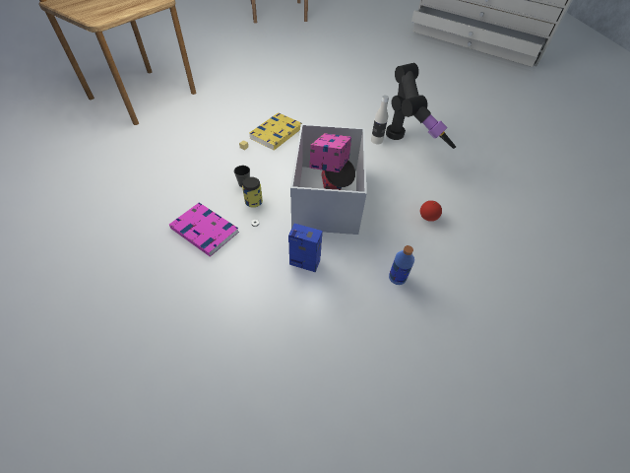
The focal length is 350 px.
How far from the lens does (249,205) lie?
1423 millimetres

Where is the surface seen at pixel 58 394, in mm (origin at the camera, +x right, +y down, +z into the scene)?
(-705, 435, 970)

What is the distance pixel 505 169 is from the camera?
164.0 centimetres

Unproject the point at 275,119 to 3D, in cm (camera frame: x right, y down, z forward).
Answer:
(-20.2, -59.0, 178.2)

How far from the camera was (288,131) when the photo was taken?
1.722 m

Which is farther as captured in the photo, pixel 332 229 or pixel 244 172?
pixel 244 172

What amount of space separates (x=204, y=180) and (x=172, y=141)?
1.116 feet

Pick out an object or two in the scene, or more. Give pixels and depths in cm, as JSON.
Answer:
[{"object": "bottle", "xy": [402, 266], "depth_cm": 114.3}, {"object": "box", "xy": [330, 152], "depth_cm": 122.8}, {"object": "book", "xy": [275, 131], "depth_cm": 171.8}]

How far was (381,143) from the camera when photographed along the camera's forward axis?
1.737 metres

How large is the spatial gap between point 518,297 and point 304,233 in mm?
768

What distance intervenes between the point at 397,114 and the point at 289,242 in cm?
91.9

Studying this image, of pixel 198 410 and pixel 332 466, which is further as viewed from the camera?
pixel 198 410

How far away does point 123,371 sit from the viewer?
101.3cm

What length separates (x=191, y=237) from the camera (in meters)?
1.296

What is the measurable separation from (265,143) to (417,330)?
1.089 metres

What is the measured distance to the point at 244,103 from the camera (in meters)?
1.922

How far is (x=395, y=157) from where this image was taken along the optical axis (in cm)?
167.3
